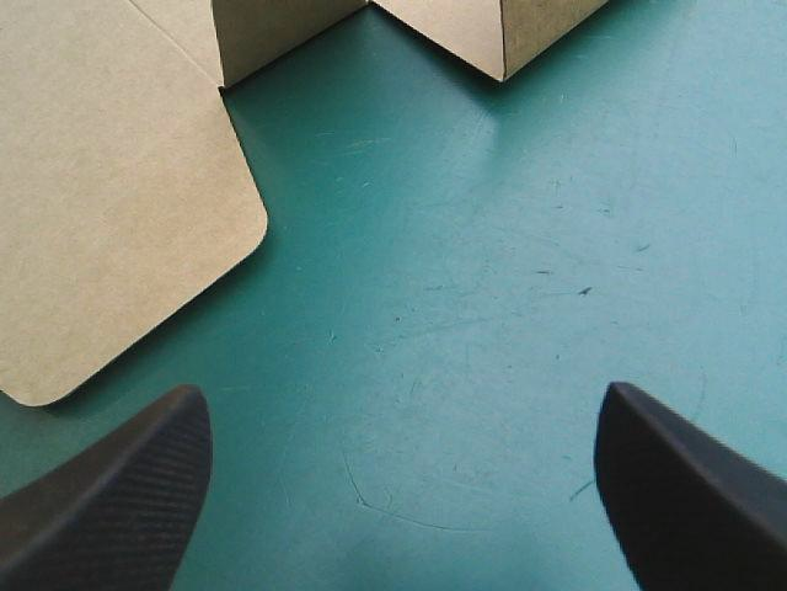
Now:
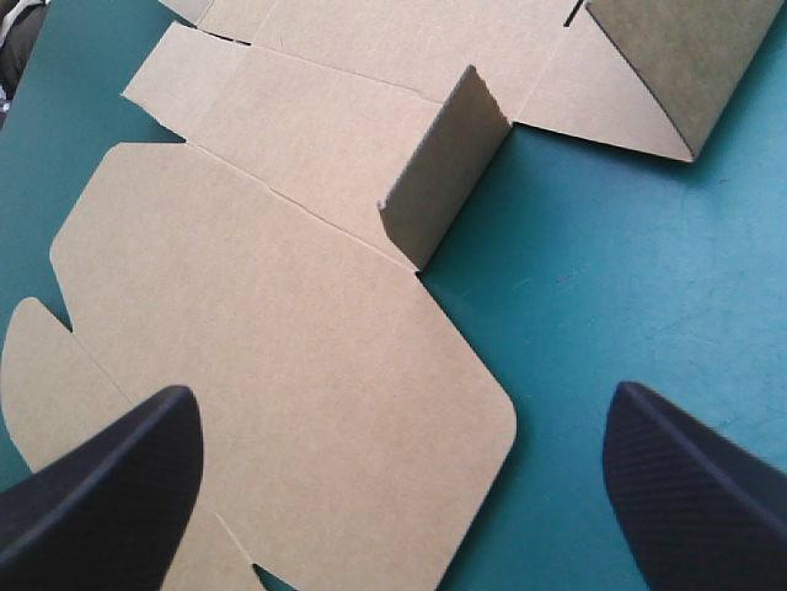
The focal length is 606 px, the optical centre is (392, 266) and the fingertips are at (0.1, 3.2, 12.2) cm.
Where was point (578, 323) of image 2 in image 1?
[356, 181]
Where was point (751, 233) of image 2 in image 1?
[520, 156]
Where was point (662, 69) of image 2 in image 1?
out of view
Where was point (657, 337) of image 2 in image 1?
[415, 211]
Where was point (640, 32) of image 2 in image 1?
out of view
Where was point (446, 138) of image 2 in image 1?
out of view
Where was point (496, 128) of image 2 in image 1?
out of view
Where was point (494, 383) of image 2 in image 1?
[257, 200]
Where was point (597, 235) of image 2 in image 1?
[401, 118]
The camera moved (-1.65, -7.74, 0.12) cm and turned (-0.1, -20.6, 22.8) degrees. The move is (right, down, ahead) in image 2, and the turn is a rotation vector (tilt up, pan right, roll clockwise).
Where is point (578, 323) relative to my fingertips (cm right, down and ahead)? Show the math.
Same point in image 1: (356, 181)
Lens distortion: small
With the camera's turn undone = (356, 181) rotated by (0.1, 20.6, -22.8) degrees = (541, 154)
Disparity in y = 154 - 323 = -169 px
Pixels from centre = 154 - 266 = -112 px
Depth = (focal length × move down - pixels from centre × move ahead) / disparity = (606 × (-7.74) - (-112) × 0.12) / (-169) = (-4690.44 - (-13.44)) / (-169) = -4677 / (-169) = 27.7 cm
Right of the camera = (x - centre x) × depth / focal length = (578 - 392) × 27.7 / 606 = 8.5 cm
Down from the camera = (y - centre y) × depth / focal length = (323 - 266) × 27.7 / 606 = 2.6 cm
From the fingertips = (right, down, depth) - fingertips = (8.5, 2.6, 27.7) - (0.1, 3.2, 12.2) = (8.4, -0.6, 15.5) cm
Would the fingertips close on that exact spot? no
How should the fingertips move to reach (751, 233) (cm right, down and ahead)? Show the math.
Same point in image 1: (520, 156)
Lens distortion: small
With the camera's turn undone = (520, 156) rotated by (0.1, 20.6, -22.8) degrees = (706, 46)
Disparity in y = 46 - 233 = -187 px
Pixels from centre = 46 - 266 = -220 px
Depth = (focal length × move down - pixels from centre × move ahead) / disparity = (606 × (-7.74) - (-220) × 0.12) / (-187) = (-4690.44 - (-26.4)) / (-187) = -4664.04 / (-187) = 24.9 cm
Right of the camera ≈ 14.6 cm
Down from the camera ≈ -1.4 cm
From the fingertips = (right, down, depth) - fingertips = (14.6, -1.4, 24.9) - (0.1, 3.2, 12.2) = (14.5, -4.6, 12.7) cm
Would the fingertips close on that exact spot? no
